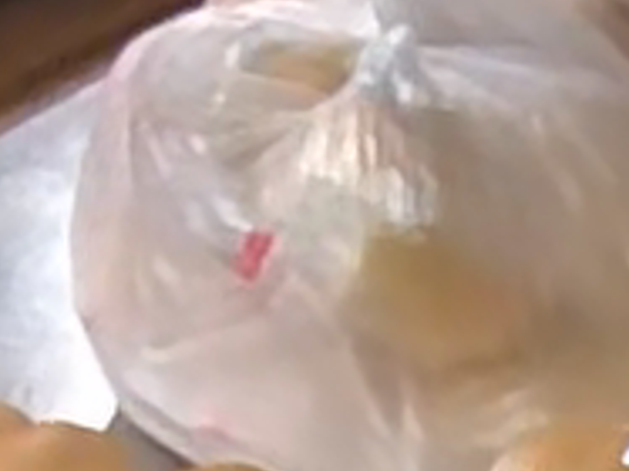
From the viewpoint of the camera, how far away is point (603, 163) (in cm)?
74.4

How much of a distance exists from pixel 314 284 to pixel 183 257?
6.6cm

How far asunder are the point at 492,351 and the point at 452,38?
14.1 centimetres

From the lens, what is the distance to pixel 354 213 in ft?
2.369

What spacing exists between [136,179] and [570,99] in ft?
0.504

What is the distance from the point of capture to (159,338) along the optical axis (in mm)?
805

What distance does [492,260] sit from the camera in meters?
0.724

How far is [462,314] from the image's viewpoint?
2.382 feet

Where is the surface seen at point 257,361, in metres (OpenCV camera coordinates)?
(-0.020, 0.044, 0.766)

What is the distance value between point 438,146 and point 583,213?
0.176 feet

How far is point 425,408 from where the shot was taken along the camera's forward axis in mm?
734

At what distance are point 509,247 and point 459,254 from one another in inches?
0.68

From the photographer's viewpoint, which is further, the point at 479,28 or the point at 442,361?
the point at 479,28

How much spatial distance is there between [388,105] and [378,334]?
0.076 m

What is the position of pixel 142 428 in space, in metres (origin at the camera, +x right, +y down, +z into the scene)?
(-0.068, 0.077, 0.866)

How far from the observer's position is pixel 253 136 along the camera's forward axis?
2.460 feet

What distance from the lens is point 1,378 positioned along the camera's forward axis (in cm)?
98.5

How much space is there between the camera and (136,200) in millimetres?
778

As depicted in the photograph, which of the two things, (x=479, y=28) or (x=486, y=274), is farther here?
(x=479, y=28)

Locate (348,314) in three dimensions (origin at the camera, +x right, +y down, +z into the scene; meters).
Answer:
(0.011, 0.026, 0.725)
